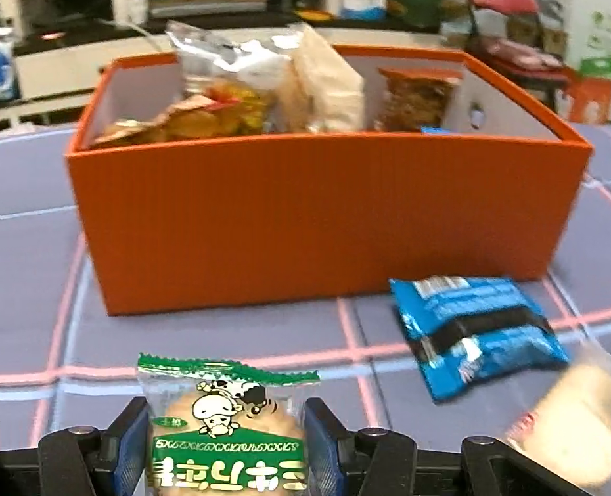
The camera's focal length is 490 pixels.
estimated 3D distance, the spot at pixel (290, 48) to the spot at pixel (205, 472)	27.9 centimetres
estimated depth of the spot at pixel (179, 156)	21.0 centimetres
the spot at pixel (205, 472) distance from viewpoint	11.6 centimetres
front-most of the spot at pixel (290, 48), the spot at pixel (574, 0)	the spot at pixel (290, 48)
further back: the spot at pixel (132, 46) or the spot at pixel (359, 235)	the spot at pixel (132, 46)
